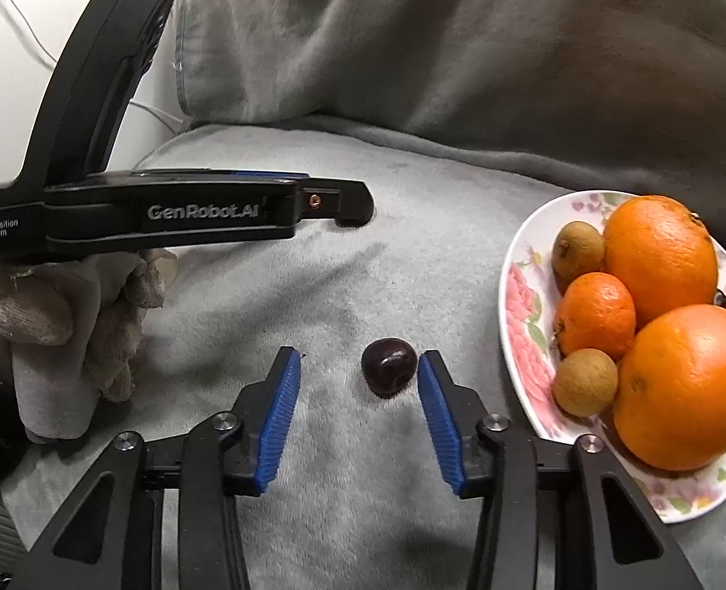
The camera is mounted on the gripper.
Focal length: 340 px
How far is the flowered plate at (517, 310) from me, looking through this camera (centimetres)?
Estimated at 12.8 cm.
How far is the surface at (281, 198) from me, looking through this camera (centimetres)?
Estimated at 9.9 cm.
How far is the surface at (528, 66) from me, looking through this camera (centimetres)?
Estimated at 16.3 cm.
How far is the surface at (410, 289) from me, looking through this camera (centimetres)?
Estimated at 17.5 cm.
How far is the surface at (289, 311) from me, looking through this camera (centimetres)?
Estimated at 17.8 cm.
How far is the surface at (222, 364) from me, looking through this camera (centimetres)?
Estimated at 16.2 cm.
